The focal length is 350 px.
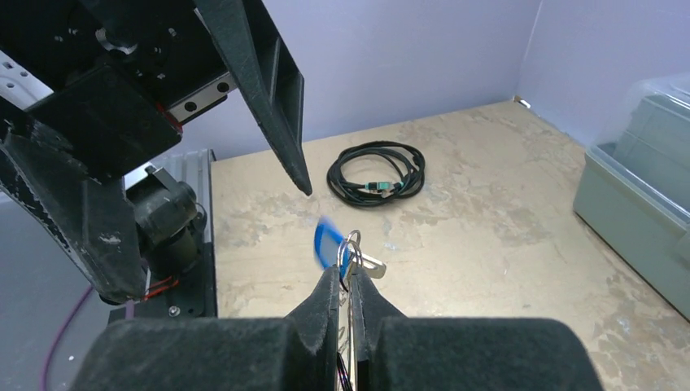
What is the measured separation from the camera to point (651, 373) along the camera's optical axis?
1.223 feet

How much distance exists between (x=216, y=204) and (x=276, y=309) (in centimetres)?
24.8

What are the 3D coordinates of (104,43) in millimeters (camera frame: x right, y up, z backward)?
(-108, 68, -152)

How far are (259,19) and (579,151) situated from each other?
0.713m

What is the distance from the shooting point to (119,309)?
1.477 feet

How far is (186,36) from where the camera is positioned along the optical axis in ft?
0.529

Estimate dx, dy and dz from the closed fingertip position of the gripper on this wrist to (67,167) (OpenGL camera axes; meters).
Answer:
(-0.118, 0.050, -0.001)

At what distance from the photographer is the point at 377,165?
670mm

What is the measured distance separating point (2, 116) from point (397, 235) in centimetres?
46.1

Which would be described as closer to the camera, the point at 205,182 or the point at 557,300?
the point at 557,300

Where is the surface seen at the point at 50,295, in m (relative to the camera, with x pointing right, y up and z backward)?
(-0.407, -0.129, -0.471)

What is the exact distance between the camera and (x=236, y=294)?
470 millimetres

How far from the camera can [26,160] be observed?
0.128m

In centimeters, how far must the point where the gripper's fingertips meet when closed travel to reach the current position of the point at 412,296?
33.2

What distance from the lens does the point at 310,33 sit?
2.092ft

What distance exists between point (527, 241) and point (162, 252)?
50.3 cm

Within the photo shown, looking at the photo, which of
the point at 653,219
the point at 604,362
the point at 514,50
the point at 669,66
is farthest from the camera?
the point at 514,50

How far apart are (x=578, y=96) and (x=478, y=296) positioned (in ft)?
1.711

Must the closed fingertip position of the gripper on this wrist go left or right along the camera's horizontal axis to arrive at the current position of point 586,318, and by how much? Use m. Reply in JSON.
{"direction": "right", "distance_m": 0.286}

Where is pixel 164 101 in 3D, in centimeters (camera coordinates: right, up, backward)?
(-9.5, 5.0, -17.8)

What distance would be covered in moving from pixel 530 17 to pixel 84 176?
0.889 meters

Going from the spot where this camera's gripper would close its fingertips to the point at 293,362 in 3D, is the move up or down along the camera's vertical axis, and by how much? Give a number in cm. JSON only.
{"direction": "up", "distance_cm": 1.7}

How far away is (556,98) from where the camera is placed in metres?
0.766

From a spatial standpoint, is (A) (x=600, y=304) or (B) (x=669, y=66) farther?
(B) (x=669, y=66)

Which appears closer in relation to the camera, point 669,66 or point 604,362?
point 604,362

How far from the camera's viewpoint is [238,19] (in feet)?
0.413

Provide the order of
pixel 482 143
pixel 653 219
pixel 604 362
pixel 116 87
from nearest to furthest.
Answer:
pixel 116 87
pixel 604 362
pixel 653 219
pixel 482 143
